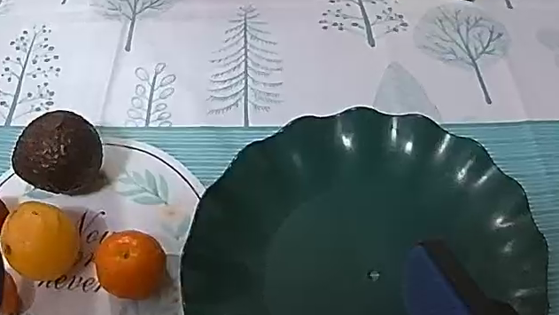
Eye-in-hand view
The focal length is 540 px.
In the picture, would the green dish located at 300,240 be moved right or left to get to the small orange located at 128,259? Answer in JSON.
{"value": "left"}

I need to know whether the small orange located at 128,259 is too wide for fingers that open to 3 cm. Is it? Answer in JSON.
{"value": true}

